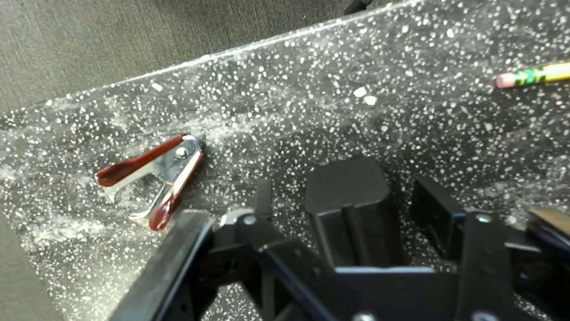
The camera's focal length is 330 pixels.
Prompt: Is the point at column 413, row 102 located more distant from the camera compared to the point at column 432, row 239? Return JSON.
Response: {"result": true}

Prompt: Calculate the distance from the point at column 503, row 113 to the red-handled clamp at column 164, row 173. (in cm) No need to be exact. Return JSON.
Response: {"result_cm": 20}

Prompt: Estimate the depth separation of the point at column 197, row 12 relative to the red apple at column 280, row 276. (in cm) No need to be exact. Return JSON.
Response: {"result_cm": null}

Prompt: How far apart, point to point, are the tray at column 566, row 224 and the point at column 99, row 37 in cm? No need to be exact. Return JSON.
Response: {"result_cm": null}

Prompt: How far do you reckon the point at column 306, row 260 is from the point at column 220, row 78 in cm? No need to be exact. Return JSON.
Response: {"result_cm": 14}

